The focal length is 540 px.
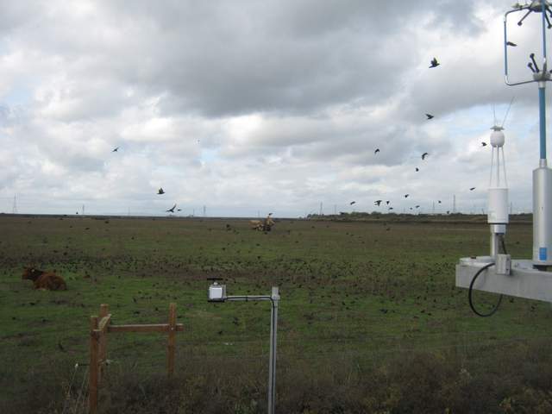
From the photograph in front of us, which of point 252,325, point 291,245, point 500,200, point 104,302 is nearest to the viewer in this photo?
point 500,200

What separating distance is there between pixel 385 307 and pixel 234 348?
6496 millimetres

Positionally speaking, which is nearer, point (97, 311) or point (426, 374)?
point (426, 374)

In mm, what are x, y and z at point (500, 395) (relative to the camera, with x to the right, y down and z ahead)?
(3195, 2680, 7707)

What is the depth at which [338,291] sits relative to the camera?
18.6 m

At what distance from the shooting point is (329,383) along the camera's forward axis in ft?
25.2

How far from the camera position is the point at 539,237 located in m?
4.96

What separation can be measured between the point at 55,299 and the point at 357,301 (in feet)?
30.0

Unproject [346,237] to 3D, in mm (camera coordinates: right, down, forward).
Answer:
(6643, 2894, 51219)

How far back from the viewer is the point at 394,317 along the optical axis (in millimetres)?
14156

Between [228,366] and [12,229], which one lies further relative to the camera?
[12,229]

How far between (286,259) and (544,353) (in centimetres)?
2128

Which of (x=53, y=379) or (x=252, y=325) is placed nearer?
(x=53, y=379)

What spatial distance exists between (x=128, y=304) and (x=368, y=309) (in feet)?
22.5

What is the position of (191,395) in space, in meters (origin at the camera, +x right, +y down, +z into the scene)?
(-1.13, 2.52, 7.24)

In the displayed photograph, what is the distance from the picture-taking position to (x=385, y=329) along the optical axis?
12.8 metres

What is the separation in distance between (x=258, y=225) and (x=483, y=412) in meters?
56.7

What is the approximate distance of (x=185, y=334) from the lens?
1211cm

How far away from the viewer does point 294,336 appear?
11.7m

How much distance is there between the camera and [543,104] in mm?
5141

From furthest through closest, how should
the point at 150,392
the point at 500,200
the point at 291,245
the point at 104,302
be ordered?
the point at 291,245, the point at 104,302, the point at 150,392, the point at 500,200

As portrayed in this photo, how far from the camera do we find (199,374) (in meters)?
7.75

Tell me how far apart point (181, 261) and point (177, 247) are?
357 inches
